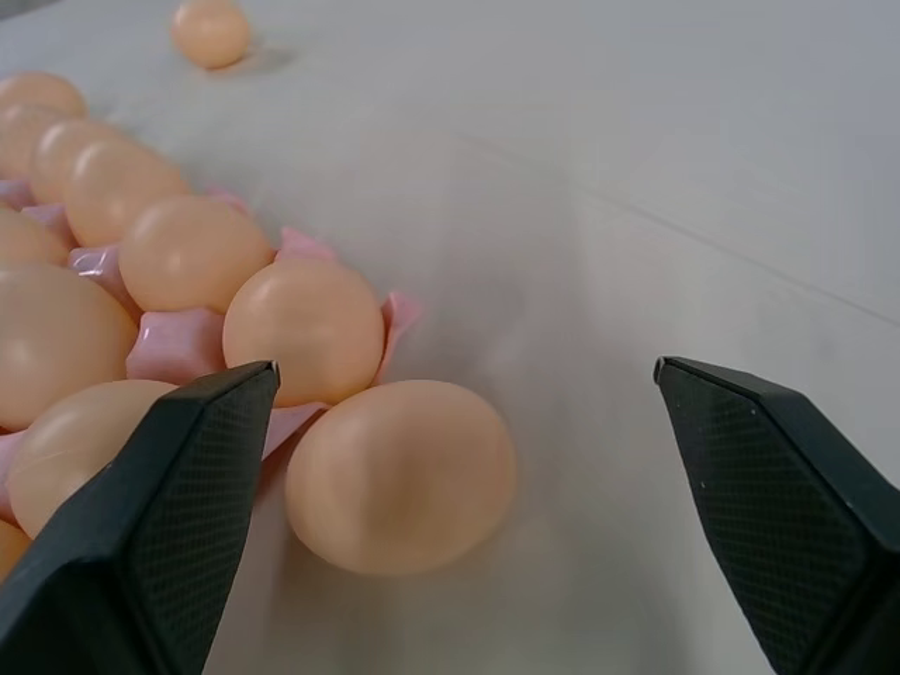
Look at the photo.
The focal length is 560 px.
Question: Estimate the front-row egg at pixel [401, 478]'s real width, not how big it looks in the image. Roughly is fine. Write numbers in words.
Answer: Five centimetres.

